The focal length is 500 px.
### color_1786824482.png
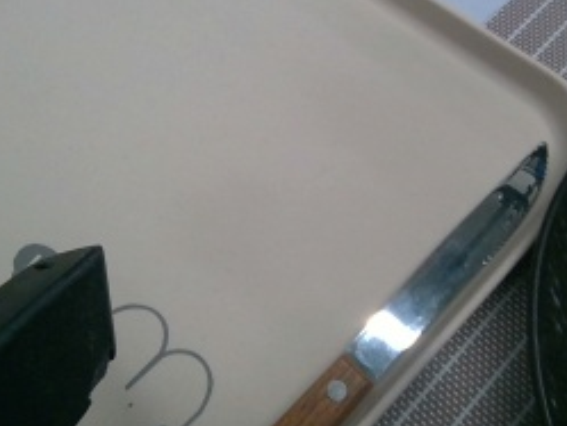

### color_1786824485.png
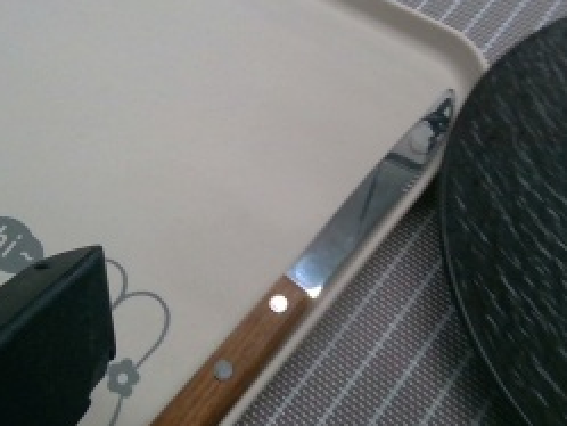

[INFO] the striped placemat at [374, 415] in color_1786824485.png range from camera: 15.1 cm.
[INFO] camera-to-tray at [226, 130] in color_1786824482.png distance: 19.3 cm.
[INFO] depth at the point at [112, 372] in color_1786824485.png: 16.6 cm.
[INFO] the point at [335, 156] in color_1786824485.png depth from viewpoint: 19.7 cm.
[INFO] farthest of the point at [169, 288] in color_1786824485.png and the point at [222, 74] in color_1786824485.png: The point at [222, 74] in color_1786824485.png.
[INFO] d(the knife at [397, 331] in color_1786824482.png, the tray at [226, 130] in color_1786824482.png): 9.9 cm.
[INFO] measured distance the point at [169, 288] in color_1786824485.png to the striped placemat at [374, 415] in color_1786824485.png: 8.3 cm.
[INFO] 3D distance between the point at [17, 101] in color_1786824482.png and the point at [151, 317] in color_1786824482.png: 11.1 cm.
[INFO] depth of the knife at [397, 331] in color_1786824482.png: 15.1 cm.
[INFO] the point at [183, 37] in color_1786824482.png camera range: 21.3 cm.
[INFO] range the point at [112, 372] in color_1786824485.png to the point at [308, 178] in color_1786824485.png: 9.8 cm.
